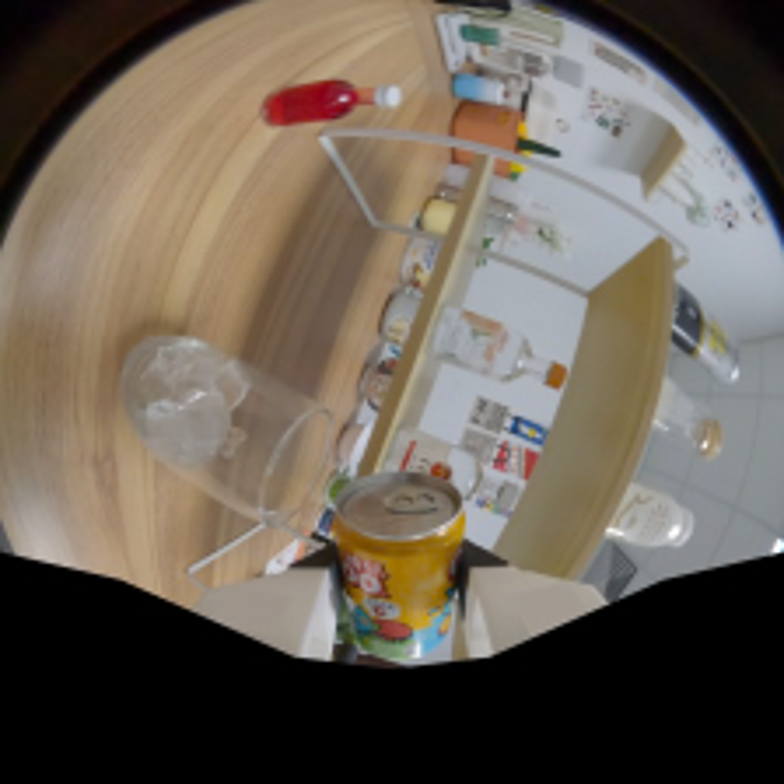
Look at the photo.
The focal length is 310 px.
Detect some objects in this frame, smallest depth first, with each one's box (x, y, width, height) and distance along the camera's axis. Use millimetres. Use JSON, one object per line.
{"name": "clear glass with ice", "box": [122, 336, 210, 196], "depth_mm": 111}
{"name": "clear glass bottle", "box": [434, 304, 133, 84], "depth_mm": 185}
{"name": "clear glass bottle", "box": [385, 427, 98, 70], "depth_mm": 202}
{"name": "clear glass bottle", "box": [434, 182, 84, 56], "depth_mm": 567}
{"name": "small glass jar", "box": [399, 238, 42, 52], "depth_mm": 581}
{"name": "small glass jar", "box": [382, 287, 38, 59], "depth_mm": 583}
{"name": "small glass jar", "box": [360, 340, 42, 73], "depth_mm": 590}
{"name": "small glass jar", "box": [336, 424, 38, 52], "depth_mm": 627}

